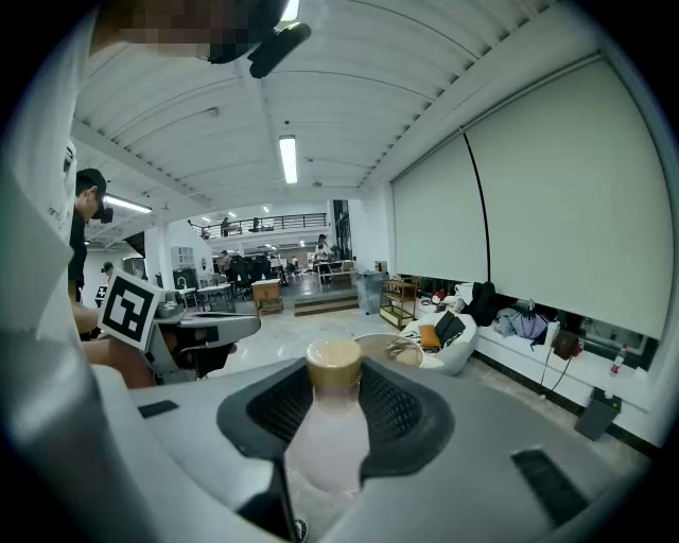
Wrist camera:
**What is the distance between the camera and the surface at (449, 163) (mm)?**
Depth: 1531 mm.

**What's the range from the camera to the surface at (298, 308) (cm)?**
The surface at (298, 308) sits about 341.0 cm away.

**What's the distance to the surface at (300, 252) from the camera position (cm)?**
About 511.9 cm.

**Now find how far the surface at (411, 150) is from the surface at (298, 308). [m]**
I'd say 3.495 m.

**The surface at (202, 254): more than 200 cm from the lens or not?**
Yes.

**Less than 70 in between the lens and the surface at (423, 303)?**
No.

